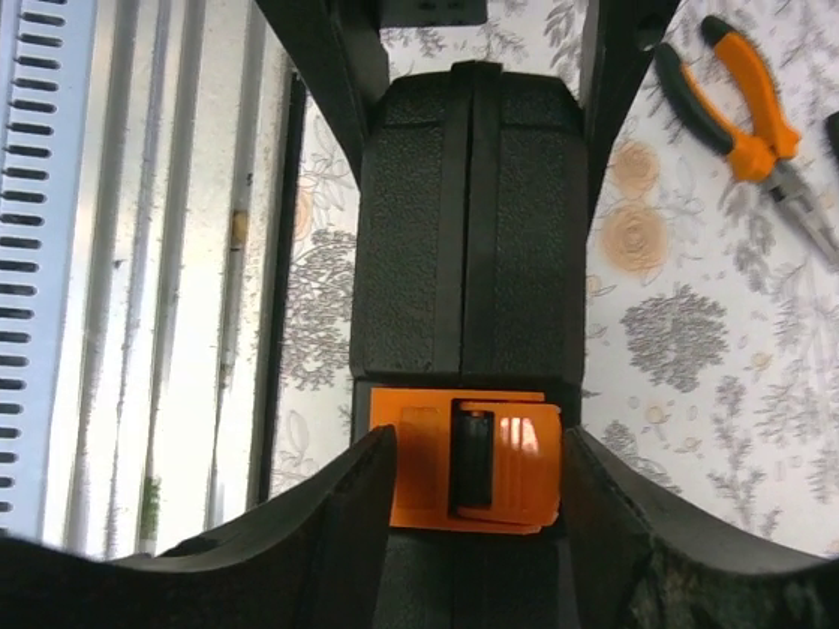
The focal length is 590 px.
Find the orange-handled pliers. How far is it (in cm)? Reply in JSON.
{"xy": [760, 156], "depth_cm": 32.0}
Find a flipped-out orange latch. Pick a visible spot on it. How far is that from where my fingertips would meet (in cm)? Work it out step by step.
Where the fingertips would meet: at (477, 439), depth ~ 14.9 cm
Flipped-out orange latch: at (480, 453), depth ~ 15.4 cm
Forward = object depth - fingertip depth = 15.4 - 14.9 = 0.5 cm
Right of the fingertips ~ 0.1 cm
Down from the fingertips ~ 0.4 cm
Total distance = sqrt(forward**2 + right**2 + down**2) = sqrt(0.5**2 + 0.1**2 + 0.4**2) = 0.6 cm
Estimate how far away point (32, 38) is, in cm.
27.8
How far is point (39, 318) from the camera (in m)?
0.269
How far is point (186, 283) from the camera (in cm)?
28.3
